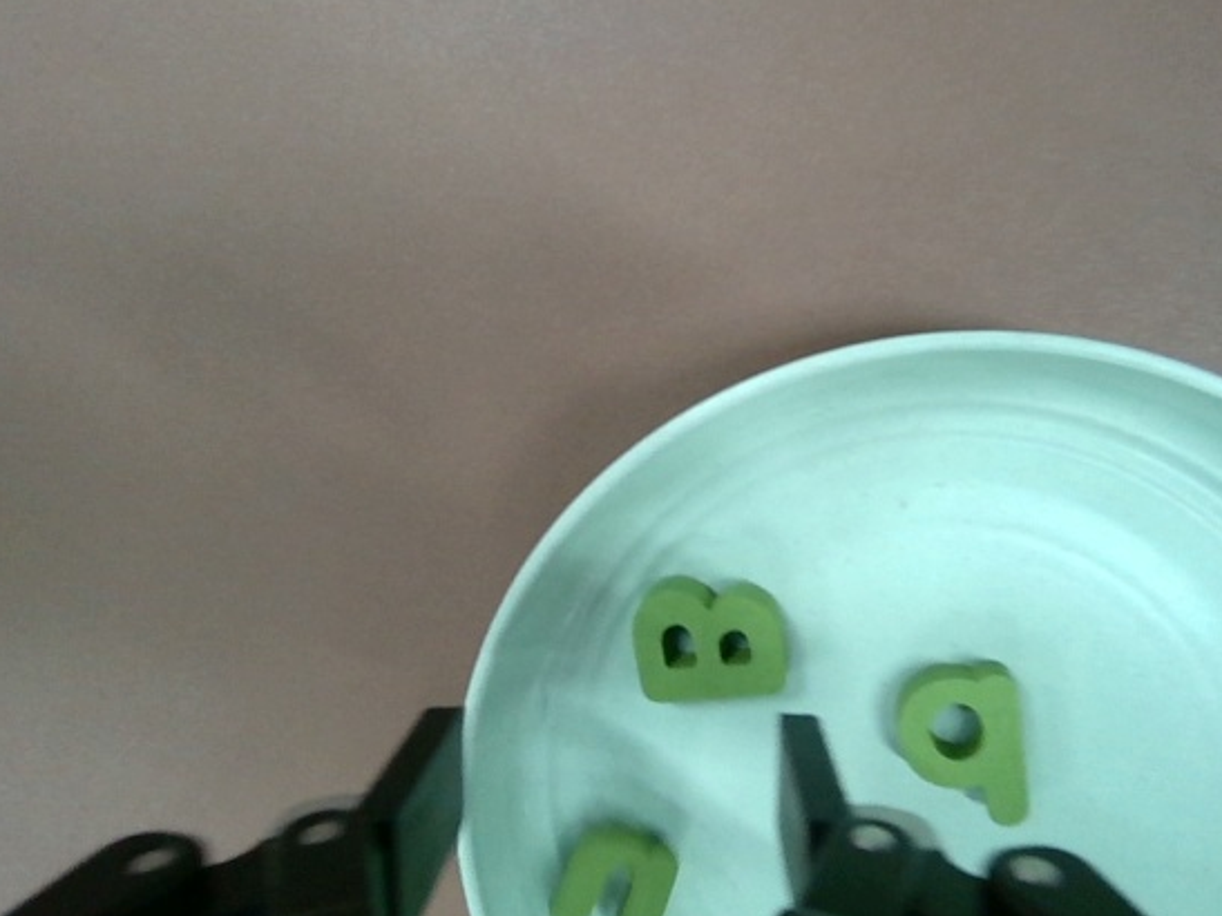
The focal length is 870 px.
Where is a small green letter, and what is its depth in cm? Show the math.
Position in the image: (984, 760)
Edges: (904, 748), (1022, 742)
Apparent size = sqrt((1022 - 904)^2 + (748 - 742)^2) = 118 px
Real size: about 2.3 cm
Depth = focal length * real size / apparent size = 870 * 2.3 / 118 = 17.0 cm
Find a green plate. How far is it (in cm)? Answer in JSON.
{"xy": [1098, 519], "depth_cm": 16.5}
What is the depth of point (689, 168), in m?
0.174
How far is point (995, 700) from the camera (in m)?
0.167
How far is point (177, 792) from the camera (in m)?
0.215
